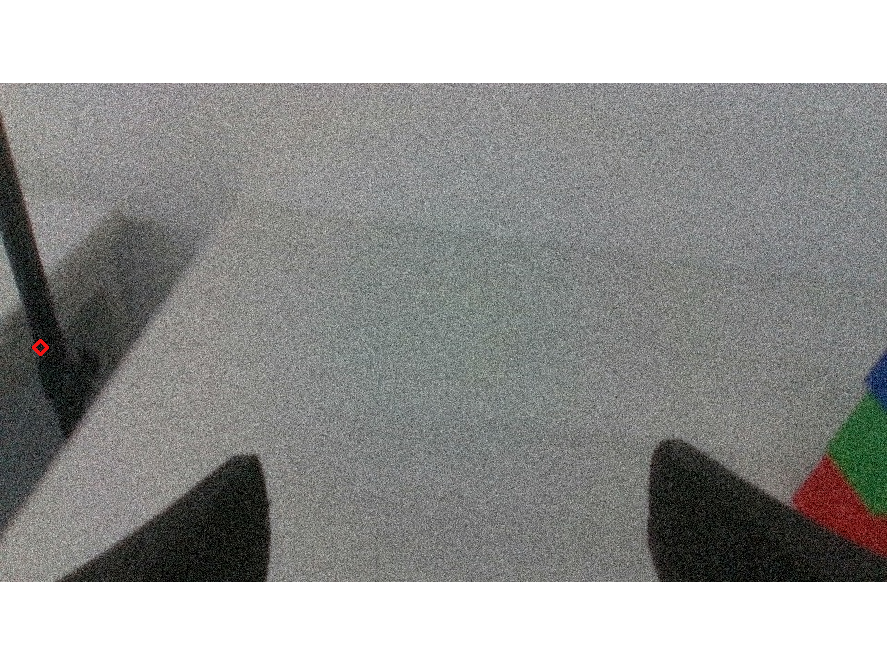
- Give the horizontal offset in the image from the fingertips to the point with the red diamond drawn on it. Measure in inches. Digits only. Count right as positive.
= -11.3
